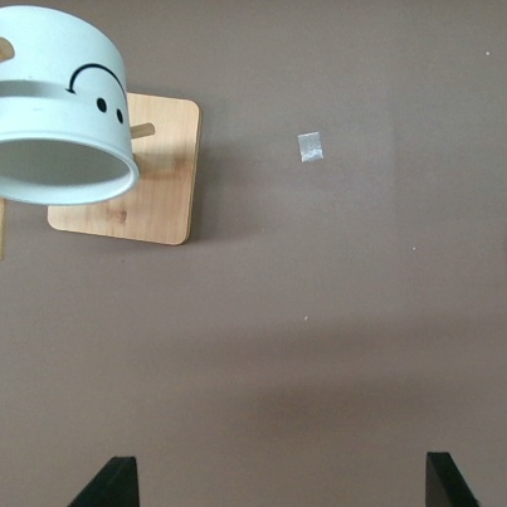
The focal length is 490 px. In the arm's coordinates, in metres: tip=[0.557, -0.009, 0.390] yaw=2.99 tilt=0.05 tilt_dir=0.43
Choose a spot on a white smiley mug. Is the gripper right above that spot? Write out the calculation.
White smiley mug: at (44, 121)
Spot straight below the gripper: (323, 294)
Error right in the image ≈ -0.137 m
Error up in the image ≈ 0.139 m
Image right, in the arm's axes = (cos(yaw), sin(yaw)) = (cos(2.99), sin(2.99)) = (-0.989, 0.151)
Image up, in the arm's axes = (-sin(yaw), cos(yaw)) = (-0.151, -0.989)
Move = error right × image right + error up × image up = -0.137 × (-0.989, 0.151) + 0.139 × (-0.151, -0.989) = (0.115, -0.158) m
Goal = tip + move = (0.557, -0.009) + (0.115, -0.158) = (0.672, -0.167) m
Length of the move = √(0.115² + (-0.158)²) = 0.195 m
Lined up (within 0.02 m)? 0.195 ≥ 0.02, so no
